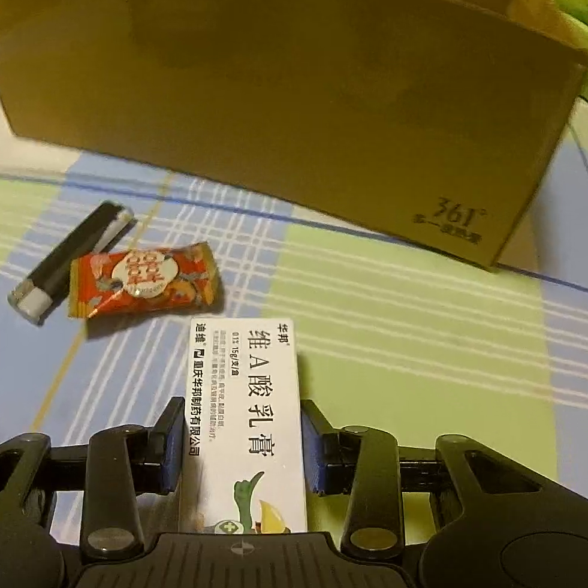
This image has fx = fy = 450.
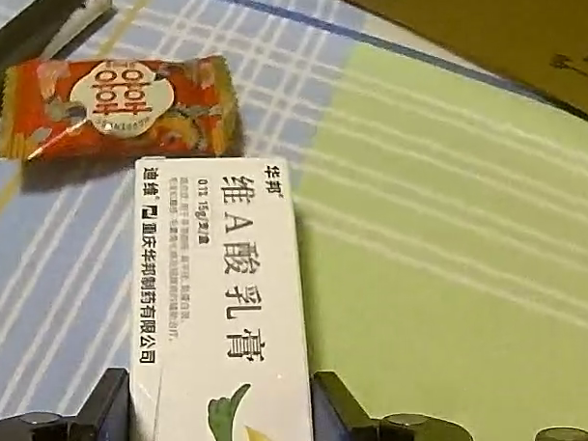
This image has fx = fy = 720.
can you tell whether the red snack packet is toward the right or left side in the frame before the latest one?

Left.

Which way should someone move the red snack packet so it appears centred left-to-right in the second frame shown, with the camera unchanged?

Right.

